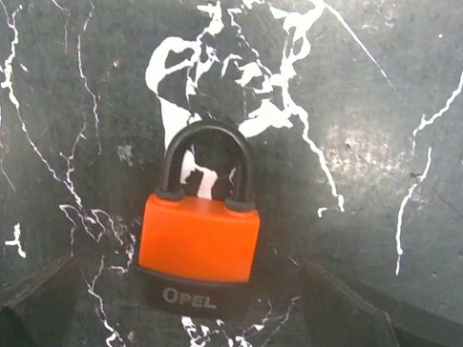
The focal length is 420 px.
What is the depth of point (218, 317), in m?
0.157
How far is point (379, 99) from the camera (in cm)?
14.2
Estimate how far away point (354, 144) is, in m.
0.149
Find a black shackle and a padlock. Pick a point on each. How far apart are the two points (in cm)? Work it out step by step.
Black shackle: pixel (169, 193), depth: about 15.0 cm
Padlock: pixel (200, 232), depth: about 14.6 cm
Gap in the image plane: about 1.8 cm
Depth gap = 15.0 - 14.6 = 0.4 cm
Distance = sqrt(gap in the image plane^2 + depth gap^2) = sqrt(1.8^2 + 0.4^2) = 1.8 cm
